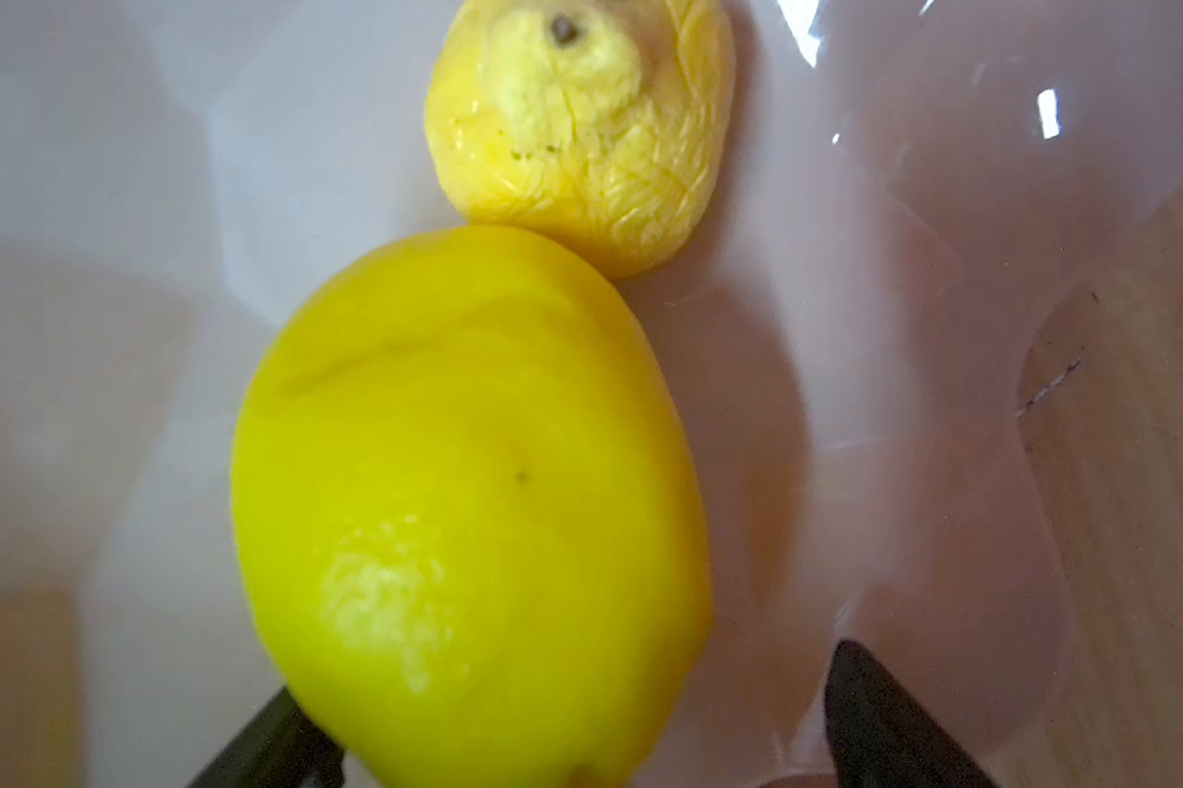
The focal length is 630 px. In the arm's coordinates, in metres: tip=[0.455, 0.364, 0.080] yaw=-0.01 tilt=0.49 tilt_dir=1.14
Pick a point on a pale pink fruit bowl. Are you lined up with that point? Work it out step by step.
Pale pink fruit bowl: at (85, 14)
Going straight down, the gripper lands at: (594, 680)
Error right in the image ≈ -0.089 m
Error up in the image ≈ 0.103 m
Image right, in the arm's axes = (cos(yaw), sin(yaw)) = (cos(-0.01), sin(-0.01)) = (1.000, -0.010)
Image up, in the arm's axes = (-sin(yaw), cos(yaw)) = (0.010, 1.000)
Move = error right × image right + error up × image up = -0.089 × (1.000, -0.010) + 0.103 × (0.010, 1.000) = (-0.088, 0.104) m
Goal = tip + move = (0.455, 0.364) + (-0.088, 0.104) = (0.367, 0.468) m
Length of the move = √((-0.088)² + 0.104²) = 0.136 m
Lined up (within 0.02 m)? 0.136 ≥ 0.02, so no
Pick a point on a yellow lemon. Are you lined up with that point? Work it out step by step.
Yellow lemon: at (582, 87)
Going straight down, the gripper lands at: (594, 680)
Error right in the image ≈ -0.001 m
Error up in the image ≈ 0.086 m
Image right, in the arm's axes = (cos(yaw), sin(yaw)) = (cos(-0.01), sin(-0.01)) = (1.000, -0.010)
Image up, in the arm's axes = (-sin(yaw), cos(yaw)) = (0.010, 1.000)
Move = error right × image right + error up × image up = -0.001 × (1.000, -0.010) + 0.086 × (0.010, 1.000) = (0.000, 0.086) m
Goal = tip + move = (0.455, 0.364) + (0.000, 0.086) = (0.455, 0.450) m
Length of the move = √(0.000² + 0.086²) = 0.086 m
Lined up (within 0.02 m)? 0.086 ≥ 0.02, so no
